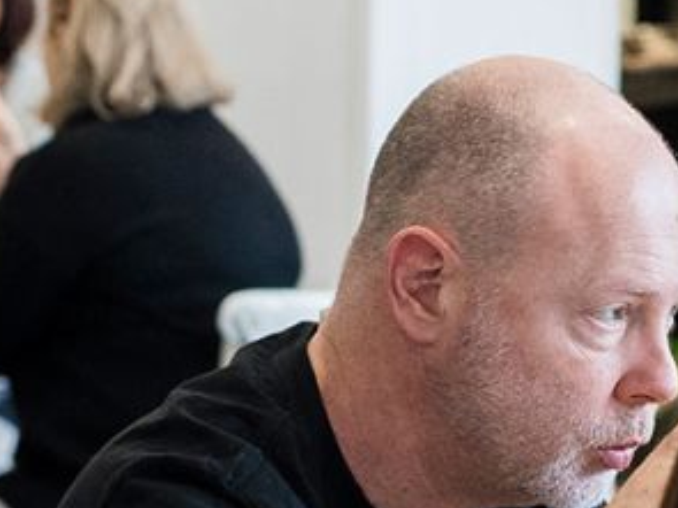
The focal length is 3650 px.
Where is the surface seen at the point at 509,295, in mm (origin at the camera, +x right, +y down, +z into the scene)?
(92, 22, 1979)

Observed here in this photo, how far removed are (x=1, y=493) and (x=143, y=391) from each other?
0.23 metres

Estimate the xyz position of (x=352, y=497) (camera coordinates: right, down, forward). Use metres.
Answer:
(0.01, 0.13, 2.00)

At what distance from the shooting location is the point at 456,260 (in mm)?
1990

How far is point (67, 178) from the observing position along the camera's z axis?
176 inches

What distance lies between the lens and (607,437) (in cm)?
202

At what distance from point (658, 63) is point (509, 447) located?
6108mm

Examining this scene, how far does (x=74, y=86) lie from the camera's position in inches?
181

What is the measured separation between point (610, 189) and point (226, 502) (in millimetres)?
273

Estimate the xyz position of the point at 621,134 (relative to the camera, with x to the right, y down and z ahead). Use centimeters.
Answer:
(16, -7, 201)

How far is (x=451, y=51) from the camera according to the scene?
236 inches

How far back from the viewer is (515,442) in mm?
1976

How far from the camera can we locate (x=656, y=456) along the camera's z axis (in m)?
1.78

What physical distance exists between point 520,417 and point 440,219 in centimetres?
12

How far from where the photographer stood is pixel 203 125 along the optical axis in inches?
182

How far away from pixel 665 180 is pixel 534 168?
8 cm

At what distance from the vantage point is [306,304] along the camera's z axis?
4.24 metres
